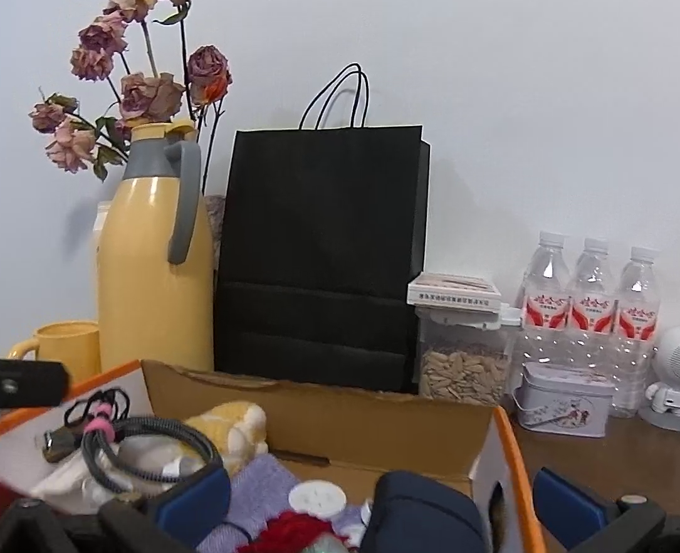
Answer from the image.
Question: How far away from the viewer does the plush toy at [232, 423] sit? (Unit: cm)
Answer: 32.6 cm.

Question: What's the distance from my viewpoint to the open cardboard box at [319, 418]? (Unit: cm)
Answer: 37.0 cm.

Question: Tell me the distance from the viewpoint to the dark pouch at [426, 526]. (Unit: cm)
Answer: 20.8 cm.

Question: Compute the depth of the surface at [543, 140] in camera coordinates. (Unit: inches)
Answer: 22.5 in.

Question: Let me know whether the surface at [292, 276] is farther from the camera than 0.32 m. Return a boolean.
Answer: True

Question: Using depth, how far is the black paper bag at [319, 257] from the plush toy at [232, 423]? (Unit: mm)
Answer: 270 mm.

